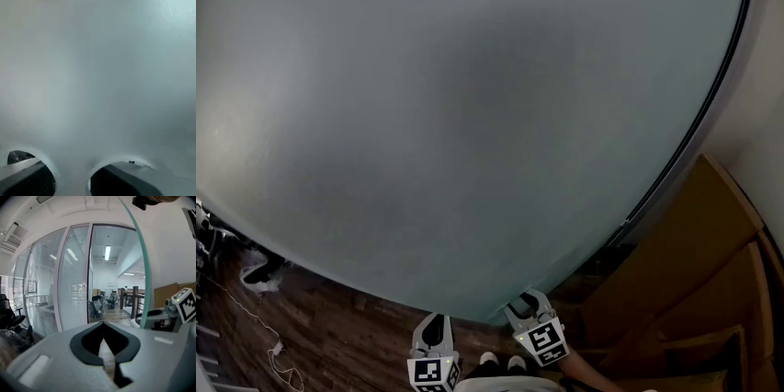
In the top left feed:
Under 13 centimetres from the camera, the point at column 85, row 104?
yes

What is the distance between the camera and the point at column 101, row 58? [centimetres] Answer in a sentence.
The point at column 101, row 58 is at a depth of 9.9 centimetres.

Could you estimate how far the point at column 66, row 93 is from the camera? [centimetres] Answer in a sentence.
The point at column 66, row 93 sits 9.9 centimetres from the camera.

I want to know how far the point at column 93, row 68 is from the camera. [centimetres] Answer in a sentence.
The depth of the point at column 93, row 68 is 9.9 centimetres.

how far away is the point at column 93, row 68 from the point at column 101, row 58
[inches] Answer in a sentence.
The Euclidean distance from the point at column 101, row 58 to the point at column 93, row 68 measures 0.4 inches.

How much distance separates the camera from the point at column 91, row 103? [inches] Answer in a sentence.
In this image, the depth of the point at column 91, row 103 is roughly 4.0 inches.

